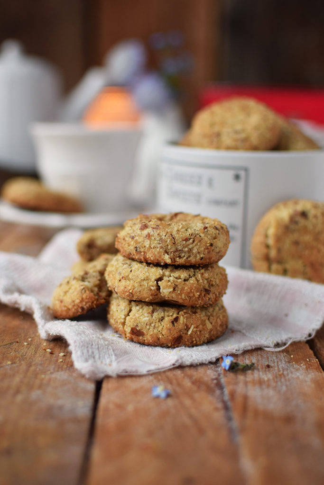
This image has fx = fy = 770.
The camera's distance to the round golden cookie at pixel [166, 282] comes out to 35.5 cm.
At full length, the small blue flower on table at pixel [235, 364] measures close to 1.5 cm.
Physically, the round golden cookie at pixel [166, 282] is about 5.7 cm in length.
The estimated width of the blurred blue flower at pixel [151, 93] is 3.5 cm.
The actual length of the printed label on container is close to 6.1 cm.
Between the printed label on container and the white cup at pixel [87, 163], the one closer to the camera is the printed label on container.
